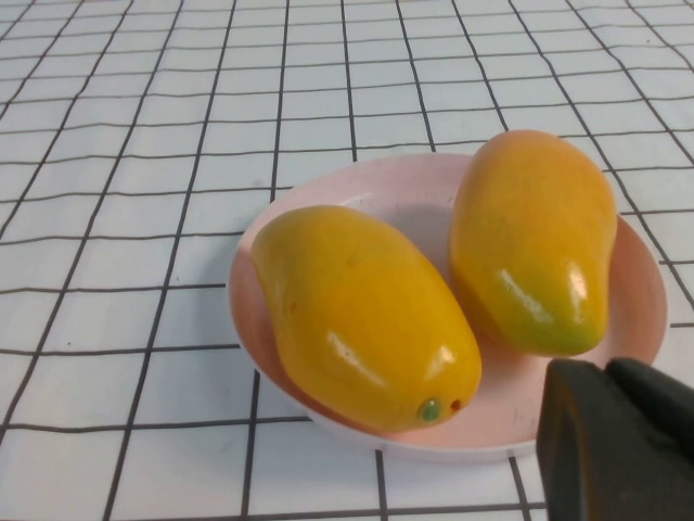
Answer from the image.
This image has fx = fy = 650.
Would point [396, 277] be more than 470 mm from the camera in this shot? Write 1 for yes and 0 for no. Answer: 0
Depth to the plate at [640, 287], please. (in millimeters) Answer: 283 mm
Estimate depth: point [43, 41]. (in millimeters) Answer: 547 mm
At what distance from the camera does point [119, 145] appear (millimeters)? Answer: 416 mm
Check: point [431, 88] nearer than 780 mm to camera? Write 1 for yes and 0 for no. Answer: 1
